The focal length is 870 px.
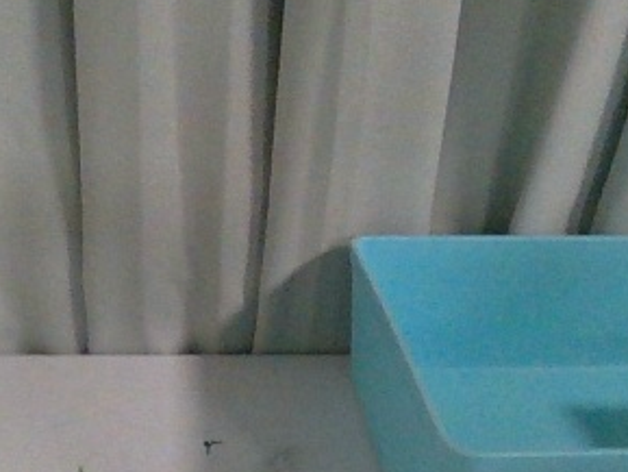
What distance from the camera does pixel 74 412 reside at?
0.552 metres

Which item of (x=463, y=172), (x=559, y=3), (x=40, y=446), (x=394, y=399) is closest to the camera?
(x=394, y=399)

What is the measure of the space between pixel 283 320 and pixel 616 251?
230 mm

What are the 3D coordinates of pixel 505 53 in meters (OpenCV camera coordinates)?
(0.115, -0.109, 0.569)

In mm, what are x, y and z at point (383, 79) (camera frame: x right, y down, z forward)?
(40, -91, 544)

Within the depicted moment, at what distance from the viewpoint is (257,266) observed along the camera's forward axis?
0.606m

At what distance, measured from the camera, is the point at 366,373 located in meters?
0.557

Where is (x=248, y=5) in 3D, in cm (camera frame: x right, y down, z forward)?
(-3.9, -13.1, 52.2)

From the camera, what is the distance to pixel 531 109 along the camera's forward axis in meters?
0.583

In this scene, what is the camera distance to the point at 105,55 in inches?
20.19

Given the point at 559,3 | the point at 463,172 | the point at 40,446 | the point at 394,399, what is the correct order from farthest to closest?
the point at 463,172, the point at 559,3, the point at 40,446, the point at 394,399

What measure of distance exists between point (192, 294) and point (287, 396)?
0.324 ft

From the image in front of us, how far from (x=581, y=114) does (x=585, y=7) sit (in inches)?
2.56

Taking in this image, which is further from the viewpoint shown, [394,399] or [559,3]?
[559,3]

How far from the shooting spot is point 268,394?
1.930 feet

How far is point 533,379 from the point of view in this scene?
24.77 inches

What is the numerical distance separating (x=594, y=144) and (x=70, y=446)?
390 mm

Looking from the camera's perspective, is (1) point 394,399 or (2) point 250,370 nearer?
(1) point 394,399

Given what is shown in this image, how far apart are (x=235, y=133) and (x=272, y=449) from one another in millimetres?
198

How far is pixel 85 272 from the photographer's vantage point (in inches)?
23.07

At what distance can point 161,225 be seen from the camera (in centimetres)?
57.2

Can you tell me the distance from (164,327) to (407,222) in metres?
0.185
